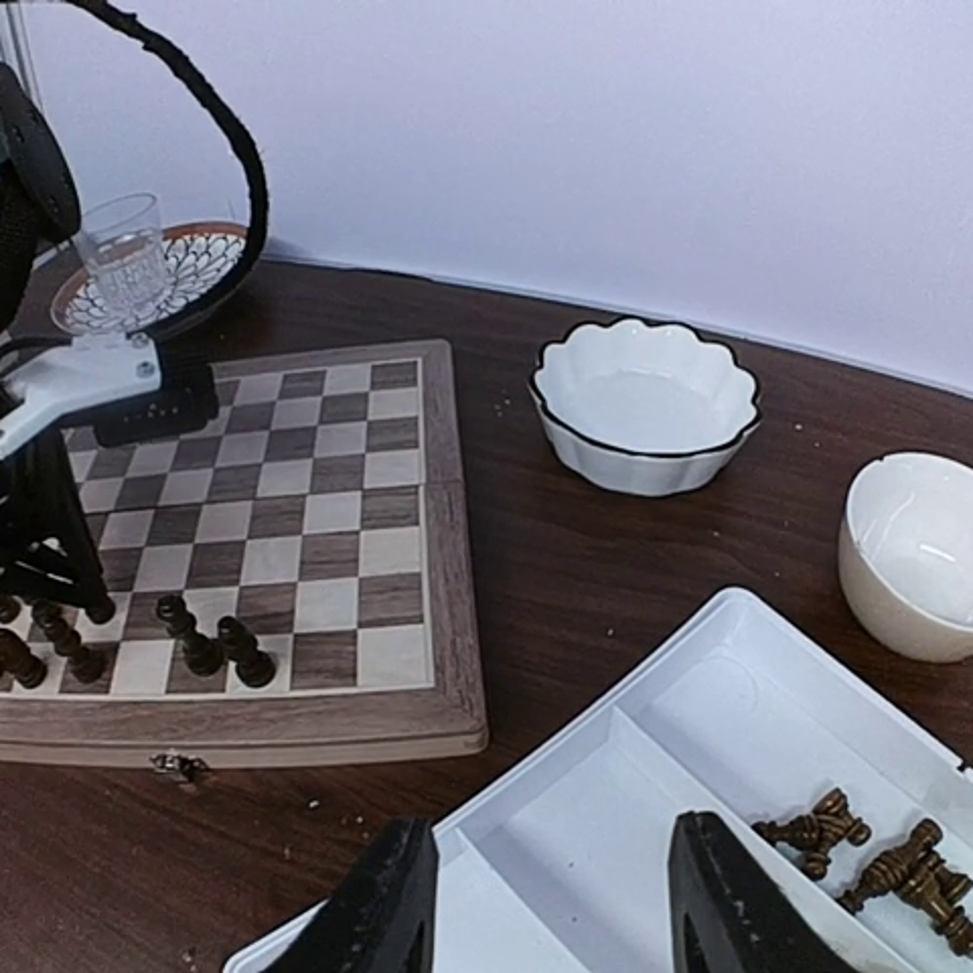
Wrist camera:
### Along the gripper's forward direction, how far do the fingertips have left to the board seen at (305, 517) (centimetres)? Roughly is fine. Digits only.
25

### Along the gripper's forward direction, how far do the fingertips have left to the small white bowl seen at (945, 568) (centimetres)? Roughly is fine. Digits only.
23

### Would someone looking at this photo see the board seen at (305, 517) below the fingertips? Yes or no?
no

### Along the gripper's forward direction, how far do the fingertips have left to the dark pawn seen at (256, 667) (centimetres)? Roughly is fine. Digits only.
15

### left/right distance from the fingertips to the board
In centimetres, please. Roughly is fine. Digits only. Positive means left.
13

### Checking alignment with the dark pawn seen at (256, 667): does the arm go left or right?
left

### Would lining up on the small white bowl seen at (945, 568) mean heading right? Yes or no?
yes

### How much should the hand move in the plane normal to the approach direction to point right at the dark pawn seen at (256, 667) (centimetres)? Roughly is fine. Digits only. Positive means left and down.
13, 10

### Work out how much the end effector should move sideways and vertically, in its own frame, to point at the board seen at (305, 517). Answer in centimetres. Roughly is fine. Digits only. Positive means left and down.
13, 7

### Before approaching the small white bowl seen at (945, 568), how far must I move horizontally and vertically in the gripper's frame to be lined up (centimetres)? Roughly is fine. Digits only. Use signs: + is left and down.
-22, 9

